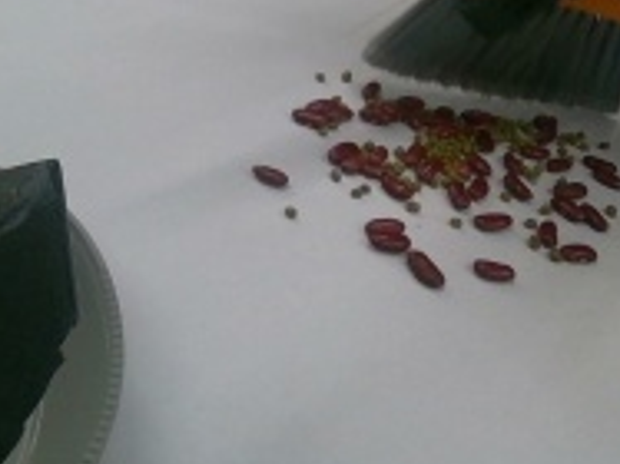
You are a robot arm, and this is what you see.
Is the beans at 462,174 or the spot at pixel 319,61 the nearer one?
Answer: beans at 462,174
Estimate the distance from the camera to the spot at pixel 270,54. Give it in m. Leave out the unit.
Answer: 0.365
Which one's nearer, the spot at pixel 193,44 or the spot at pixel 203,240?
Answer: spot at pixel 203,240
